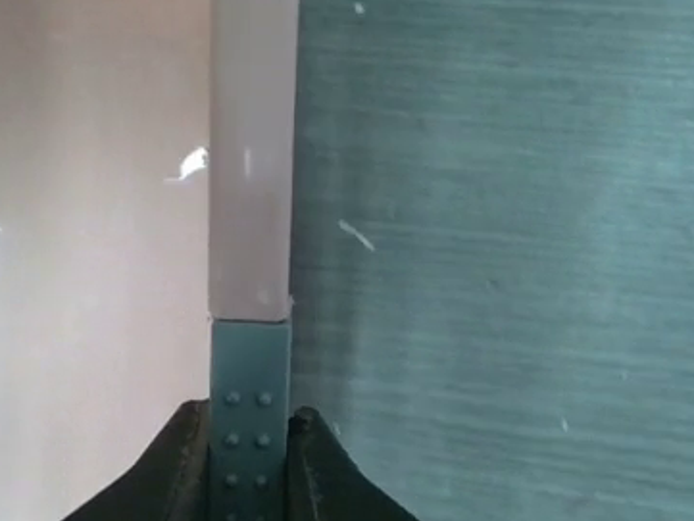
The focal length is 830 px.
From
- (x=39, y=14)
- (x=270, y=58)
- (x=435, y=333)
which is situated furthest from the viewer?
(x=435, y=333)

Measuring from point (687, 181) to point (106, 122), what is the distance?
130 mm

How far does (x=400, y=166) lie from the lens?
7.63 inches

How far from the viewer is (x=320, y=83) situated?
0.621 ft

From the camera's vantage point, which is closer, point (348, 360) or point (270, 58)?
point (270, 58)

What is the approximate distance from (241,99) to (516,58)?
0.10m

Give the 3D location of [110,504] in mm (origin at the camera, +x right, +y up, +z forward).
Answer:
(-27, -28, 91)

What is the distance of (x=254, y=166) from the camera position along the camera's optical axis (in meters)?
0.11

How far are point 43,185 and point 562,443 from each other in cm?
14.2

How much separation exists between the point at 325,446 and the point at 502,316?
0.315 feet

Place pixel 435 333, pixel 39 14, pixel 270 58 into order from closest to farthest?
pixel 270 58
pixel 39 14
pixel 435 333

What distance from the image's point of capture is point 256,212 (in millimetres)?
108

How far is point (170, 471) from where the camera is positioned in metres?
0.10

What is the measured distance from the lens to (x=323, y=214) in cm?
19.7

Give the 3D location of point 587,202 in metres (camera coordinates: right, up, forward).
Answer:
(0.053, 0.013, 0.194)

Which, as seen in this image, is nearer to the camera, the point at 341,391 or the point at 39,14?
the point at 39,14

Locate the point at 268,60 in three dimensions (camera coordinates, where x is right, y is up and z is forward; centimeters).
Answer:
(-1.0, 2.5, 10.6)

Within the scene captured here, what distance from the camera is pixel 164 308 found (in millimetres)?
202

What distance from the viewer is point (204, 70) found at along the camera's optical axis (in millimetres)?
185

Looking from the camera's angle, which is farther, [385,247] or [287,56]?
[385,247]

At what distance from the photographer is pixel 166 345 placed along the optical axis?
204 millimetres

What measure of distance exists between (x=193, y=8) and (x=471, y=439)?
0.12 m

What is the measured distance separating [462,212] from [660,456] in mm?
79
